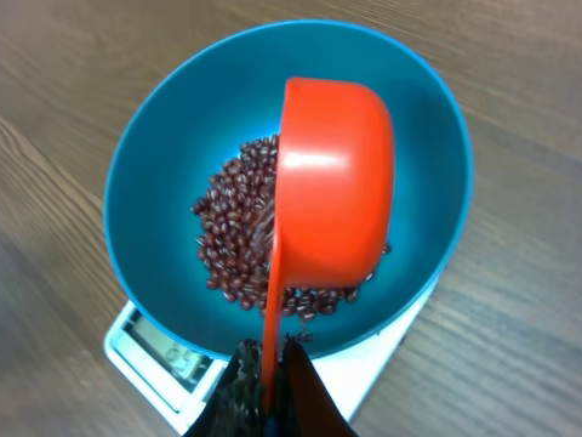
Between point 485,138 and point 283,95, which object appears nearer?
point 283,95

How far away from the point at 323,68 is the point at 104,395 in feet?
0.818

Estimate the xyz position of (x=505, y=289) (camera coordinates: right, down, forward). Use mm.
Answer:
(124, 41, 230)

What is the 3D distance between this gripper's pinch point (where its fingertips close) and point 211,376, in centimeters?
15.4

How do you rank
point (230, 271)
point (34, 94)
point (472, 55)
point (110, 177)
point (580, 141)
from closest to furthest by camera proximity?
point (110, 177), point (230, 271), point (580, 141), point (472, 55), point (34, 94)

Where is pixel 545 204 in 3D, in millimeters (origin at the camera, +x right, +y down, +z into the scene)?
(154, -9, 242)

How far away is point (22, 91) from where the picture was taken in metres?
0.390

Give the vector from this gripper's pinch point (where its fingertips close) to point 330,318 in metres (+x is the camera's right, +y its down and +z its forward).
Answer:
(0.023, 0.017, 0.107)

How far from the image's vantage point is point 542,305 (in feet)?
0.731

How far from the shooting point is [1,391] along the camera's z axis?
277mm

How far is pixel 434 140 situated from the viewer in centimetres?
18.3

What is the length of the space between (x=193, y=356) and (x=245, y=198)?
0.101 metres

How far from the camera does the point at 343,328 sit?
186mm

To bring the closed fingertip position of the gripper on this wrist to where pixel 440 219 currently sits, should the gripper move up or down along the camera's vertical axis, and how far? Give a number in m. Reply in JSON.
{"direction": "up", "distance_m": 0.034}

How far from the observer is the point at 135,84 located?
0.357 m

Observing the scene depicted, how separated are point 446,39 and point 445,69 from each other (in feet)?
0.095

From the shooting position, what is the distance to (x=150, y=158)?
214mm

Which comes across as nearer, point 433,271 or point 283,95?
point 433,271

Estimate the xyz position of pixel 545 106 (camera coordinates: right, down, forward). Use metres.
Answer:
(0.169, -0.075, 0.265)

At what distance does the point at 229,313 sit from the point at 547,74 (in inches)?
10.40

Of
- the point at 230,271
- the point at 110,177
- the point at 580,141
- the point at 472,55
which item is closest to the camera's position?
the point at 110,177

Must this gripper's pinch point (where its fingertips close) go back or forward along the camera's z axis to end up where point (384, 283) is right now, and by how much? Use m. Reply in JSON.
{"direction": "forward", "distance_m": 0.106}

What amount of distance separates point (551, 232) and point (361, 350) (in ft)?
0.438

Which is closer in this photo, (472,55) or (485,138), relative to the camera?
(485,138)

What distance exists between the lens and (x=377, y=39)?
0.186 meters

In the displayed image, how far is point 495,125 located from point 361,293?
155 millimetres

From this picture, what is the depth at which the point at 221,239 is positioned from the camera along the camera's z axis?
0.230 metres
